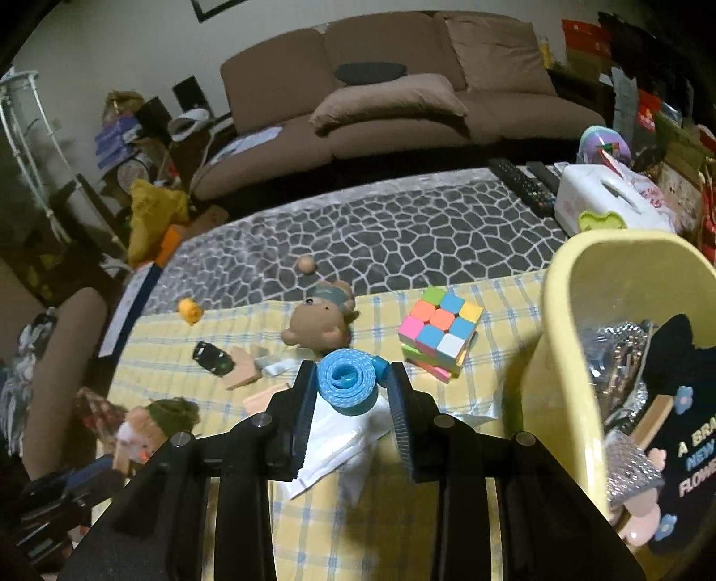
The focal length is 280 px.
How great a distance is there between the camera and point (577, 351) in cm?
8.2

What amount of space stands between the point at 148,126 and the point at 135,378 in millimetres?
1612

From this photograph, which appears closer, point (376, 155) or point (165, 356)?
point (165, 356)

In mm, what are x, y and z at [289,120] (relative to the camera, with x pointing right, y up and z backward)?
(-299, 853, -1113)

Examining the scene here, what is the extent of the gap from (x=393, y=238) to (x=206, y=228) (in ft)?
2.87

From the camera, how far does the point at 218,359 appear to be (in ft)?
0.96

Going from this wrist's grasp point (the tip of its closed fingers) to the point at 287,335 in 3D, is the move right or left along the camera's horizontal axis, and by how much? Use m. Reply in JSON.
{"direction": "left", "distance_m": 0.064}

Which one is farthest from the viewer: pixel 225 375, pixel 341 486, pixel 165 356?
pixel 165 356

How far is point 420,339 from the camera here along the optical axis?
21.5 centimetres

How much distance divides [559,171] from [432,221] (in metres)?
0.32

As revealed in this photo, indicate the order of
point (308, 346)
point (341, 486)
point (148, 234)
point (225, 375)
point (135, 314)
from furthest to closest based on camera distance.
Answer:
point (148, 234) → point (135, 314) → point (225, 375) → point (308, 346) → point (341, 486)

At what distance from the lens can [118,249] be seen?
954 mm

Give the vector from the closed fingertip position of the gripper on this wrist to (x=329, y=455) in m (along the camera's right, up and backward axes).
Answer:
(-0.021, -0.100, -0.081)

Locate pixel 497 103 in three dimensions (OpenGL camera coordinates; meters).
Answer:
(0.600, 0.801, -0.807)

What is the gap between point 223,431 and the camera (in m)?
0.25

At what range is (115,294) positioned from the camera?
2.386 ft

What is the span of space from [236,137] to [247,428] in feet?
5.06

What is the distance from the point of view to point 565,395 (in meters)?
0.08

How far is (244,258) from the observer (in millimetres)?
437

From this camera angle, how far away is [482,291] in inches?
11.38

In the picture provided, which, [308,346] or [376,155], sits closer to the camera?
[308,346]

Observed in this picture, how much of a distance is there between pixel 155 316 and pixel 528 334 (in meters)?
0.56

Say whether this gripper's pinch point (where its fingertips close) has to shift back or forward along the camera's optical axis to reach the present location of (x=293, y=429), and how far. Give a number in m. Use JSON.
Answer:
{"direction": "back", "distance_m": 0.047}

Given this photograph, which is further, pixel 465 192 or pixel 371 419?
pixel 465 192

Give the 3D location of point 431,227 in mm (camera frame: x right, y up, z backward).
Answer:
(115, 101, -380)

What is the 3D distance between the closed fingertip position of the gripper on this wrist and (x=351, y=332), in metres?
0.17

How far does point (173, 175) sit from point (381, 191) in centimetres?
125.8
